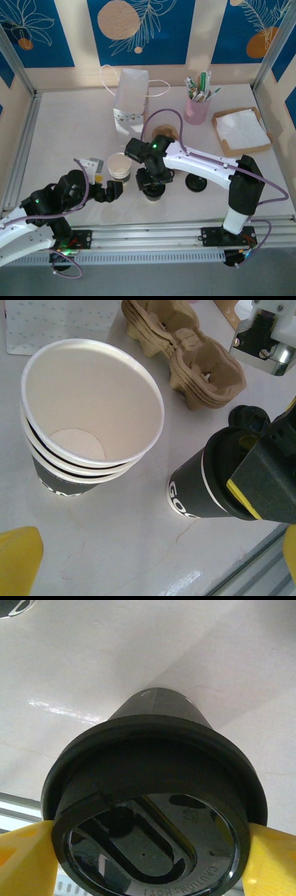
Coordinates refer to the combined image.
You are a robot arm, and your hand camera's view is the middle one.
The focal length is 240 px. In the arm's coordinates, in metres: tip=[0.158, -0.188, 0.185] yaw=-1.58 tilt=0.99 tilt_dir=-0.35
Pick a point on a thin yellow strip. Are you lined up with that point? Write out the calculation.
Thin yellow strip: at (239, 494)
Spot straight below the gripper: (81, 555)
Gap right in the image ~ 0.078 m
Gap up in the image ~ 0.035 m
Image right, in the arm's axes = (cos(yaw), sin(yaw)) = (cos(-1.58), sin(-1.58)) = (-0.009, -1.000)
Image up, in the arm's axes = (-sin(yaw), cos(yaw)) = (1.000, -0.009)
Move = gap right * image right + gap up * image up = 0.078 * (-0.009, -1.000) + 0.035 * (1.000, -0.009) = (0.034, -0.078) m
Goal = tip + move = (0.158, -0.188) + (0.034, -0.078) = (0.192, -0.266) m
Distance to move = sqrt(0.034**2 + (-0.078)**2) = 0.085 m
Lined up (within 0.02 m)? 0.085 >= 0.02, so no
